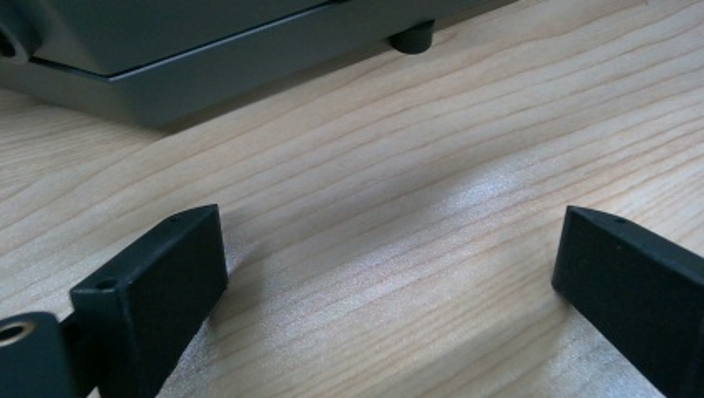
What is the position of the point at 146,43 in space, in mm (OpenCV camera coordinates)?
(-52, -40, 92)

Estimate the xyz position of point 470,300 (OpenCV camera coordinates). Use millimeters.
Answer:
(33, 28, 98)

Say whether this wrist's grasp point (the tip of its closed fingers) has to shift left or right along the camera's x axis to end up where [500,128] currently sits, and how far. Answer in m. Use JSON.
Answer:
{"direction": "right", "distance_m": 0.042}

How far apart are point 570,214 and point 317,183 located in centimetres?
6.9

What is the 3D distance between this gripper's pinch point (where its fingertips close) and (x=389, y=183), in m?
0.012

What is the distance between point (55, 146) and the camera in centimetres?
12.0

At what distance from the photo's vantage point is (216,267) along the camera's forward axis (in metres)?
0.082

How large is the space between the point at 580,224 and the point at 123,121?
0.130m

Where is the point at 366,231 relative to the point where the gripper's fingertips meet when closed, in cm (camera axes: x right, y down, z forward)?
(-0.6, 0.3, -0.5)

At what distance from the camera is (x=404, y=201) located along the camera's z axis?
0.367 ft

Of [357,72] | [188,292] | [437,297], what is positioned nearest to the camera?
[188,292]

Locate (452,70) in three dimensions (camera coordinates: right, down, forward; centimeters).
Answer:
(3.9, -4.9, 13.8)

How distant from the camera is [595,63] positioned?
0.141 meters

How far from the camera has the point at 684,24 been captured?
6.00 inches

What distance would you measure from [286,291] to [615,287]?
0.076 metres

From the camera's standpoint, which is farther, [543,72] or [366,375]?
[543,72]

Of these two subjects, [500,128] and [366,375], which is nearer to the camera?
[366,375]

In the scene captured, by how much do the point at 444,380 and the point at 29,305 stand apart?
106mm

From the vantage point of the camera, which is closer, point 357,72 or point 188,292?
point 188,292

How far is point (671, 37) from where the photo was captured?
148 millimetres

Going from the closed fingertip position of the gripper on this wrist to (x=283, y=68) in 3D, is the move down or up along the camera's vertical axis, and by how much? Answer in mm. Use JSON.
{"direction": "up", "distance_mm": 50}

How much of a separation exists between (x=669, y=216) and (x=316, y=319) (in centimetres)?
11.1

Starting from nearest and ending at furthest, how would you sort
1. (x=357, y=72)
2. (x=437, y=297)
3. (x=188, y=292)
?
(x=188, y=292) < (x=437, y=297) < (x=357, y=72)

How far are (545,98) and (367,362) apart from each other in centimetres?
11.2

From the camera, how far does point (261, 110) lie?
0.420 feet

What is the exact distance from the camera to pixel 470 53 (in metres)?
0.143

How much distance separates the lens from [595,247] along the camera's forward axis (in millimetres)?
75
